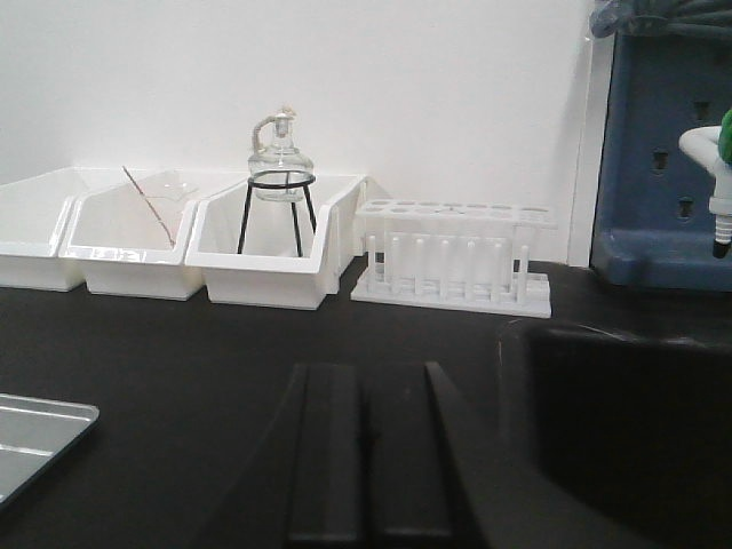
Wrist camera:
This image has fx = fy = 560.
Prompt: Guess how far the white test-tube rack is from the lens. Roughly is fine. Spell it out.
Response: Sixty-five centimetres

